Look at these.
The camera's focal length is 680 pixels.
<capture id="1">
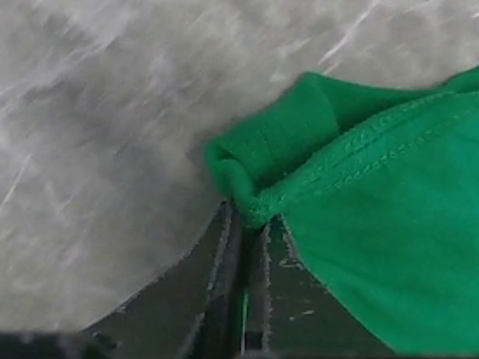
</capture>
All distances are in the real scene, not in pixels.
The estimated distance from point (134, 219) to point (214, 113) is 3.2 centimeters.
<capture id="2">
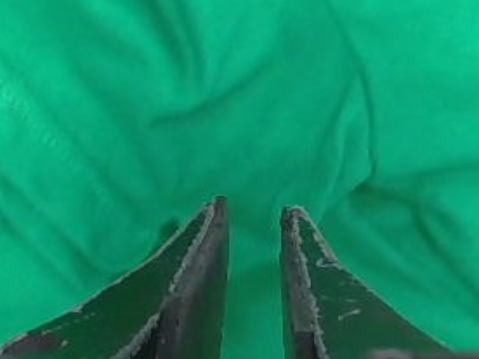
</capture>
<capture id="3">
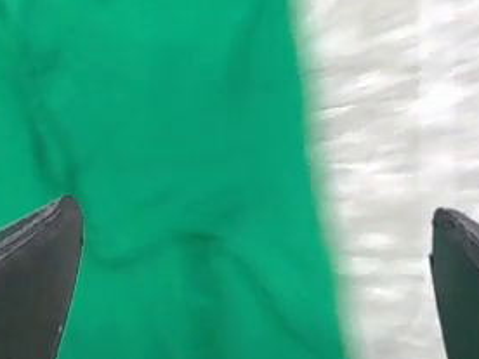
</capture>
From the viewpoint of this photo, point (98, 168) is 38.7 centimeters away.
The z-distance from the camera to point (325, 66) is 46.5 centimeters.
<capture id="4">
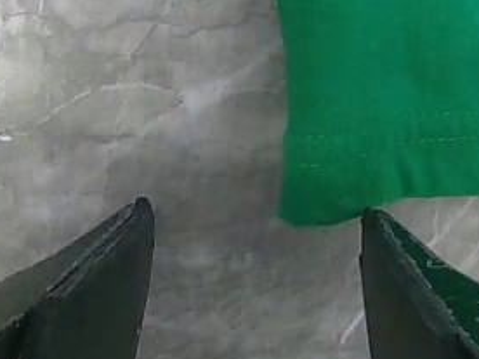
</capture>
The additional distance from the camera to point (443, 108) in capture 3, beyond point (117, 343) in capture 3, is 12.4 centimeters.
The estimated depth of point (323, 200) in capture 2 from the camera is 21.8 centimeters.
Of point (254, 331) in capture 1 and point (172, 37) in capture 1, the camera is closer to point (254, 331) in capture 1.
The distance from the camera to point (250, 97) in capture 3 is 43.4 centimeters.
